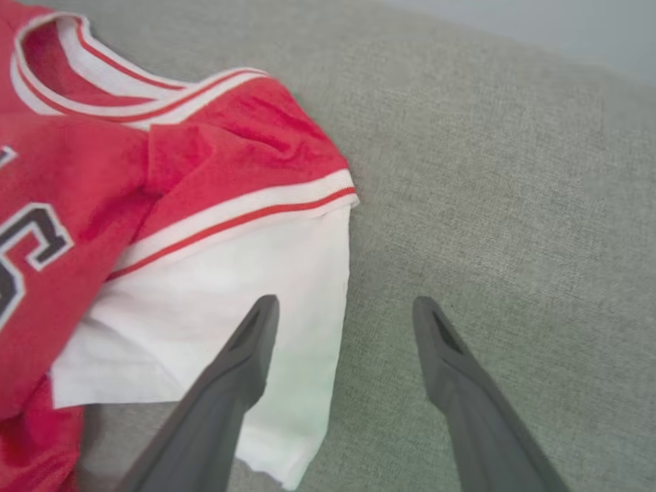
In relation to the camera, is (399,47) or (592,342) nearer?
(592,342)

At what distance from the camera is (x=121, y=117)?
18.9 cm

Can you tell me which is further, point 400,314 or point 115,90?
point 115,90

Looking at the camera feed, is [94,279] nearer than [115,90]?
Yes

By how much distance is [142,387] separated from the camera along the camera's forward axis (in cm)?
14.9

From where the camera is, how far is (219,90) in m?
0.188

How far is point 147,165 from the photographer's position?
16.7 centimetres

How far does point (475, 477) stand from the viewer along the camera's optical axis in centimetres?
6.2

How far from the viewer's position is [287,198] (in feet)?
0.557

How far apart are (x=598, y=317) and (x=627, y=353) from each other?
0.020 meters

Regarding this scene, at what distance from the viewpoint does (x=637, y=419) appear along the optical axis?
0.473ft

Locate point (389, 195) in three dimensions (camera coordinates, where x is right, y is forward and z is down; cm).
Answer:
(3.2, 17.6, -2.6)

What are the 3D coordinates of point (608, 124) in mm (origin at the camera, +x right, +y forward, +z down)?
(169, 196, -73)

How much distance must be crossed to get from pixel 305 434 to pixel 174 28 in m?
0.246

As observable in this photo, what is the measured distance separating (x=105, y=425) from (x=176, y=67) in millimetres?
194

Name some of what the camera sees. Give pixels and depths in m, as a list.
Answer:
- garment (210, 156): 0.170 m

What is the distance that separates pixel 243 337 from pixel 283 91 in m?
0.142

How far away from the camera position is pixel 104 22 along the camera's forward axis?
0.221 m
